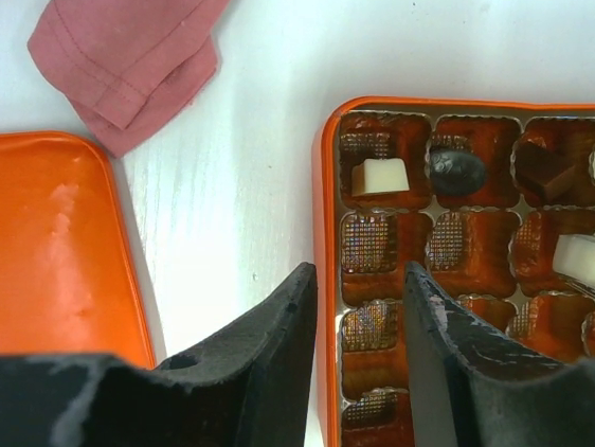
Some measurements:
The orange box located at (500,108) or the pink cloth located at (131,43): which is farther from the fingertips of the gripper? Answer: the pink cloth
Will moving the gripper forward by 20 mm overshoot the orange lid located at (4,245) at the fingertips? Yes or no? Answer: no
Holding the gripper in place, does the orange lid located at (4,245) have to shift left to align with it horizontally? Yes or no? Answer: no
